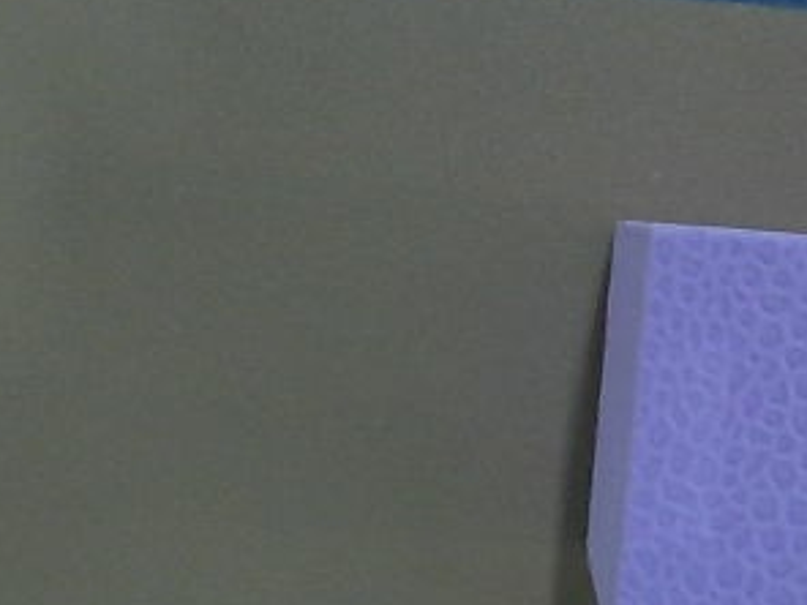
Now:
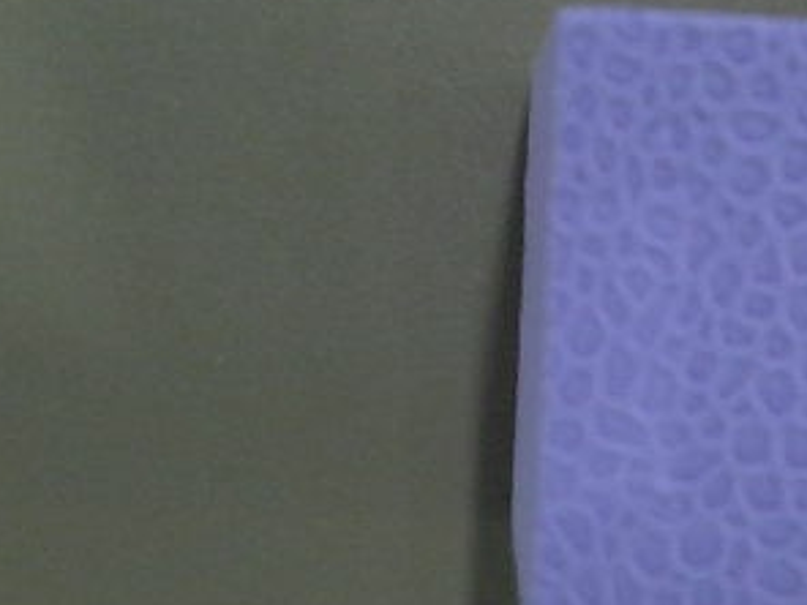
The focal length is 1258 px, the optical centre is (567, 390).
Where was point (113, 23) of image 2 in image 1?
[313, 177]
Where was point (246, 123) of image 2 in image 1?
[405, 252]
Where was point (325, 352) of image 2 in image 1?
[453, 420]
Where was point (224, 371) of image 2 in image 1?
[379, 431]
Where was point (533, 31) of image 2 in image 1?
[616, 191]
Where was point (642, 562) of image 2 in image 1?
[690, 584]
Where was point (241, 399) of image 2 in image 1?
[390, 451]
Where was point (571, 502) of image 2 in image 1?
[645, 542]
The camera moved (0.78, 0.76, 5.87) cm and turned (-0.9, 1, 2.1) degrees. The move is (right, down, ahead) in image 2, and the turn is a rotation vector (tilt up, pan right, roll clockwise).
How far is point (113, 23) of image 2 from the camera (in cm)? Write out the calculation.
Same point in image 1: (313, 177)
Lens distortion: small
Corrected for the turn = (313, 177) rotated by (0.9, -1, -2.1) degrees = (281, 166)
Disparity in x = 281 - 113 = 168 px
Pixels from centre = 281 - 567 = -286 px
Depth = (focal length * move right - pixels from centre * move ahead) / disparity = (1258 * 0.78 - (-286) * 5.87) / 168 = (981.24 - (-1678.82)) / 168 = 2660.06 / 168 = 15.8 cm
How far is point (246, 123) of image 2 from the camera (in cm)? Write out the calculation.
Same point in image 1: (405, 252)
Lens distortion: small
Corrected for the turn = (405, 252) rotated by (0.9, -1, -2.1) degrees = (377, 238)
Disparity in x = 377 - 246 = 131 px
Pixels from centre = 377 - 567 = -190 px
Depth = (focal length * move right - pixels from centre * move ahead) / disparity = (1258 * 0.78 - (-190) * 5.87) / 131 = (981.24 - (-1115.3)) / 131 = 2096.54 / 131 = 16.0 cm
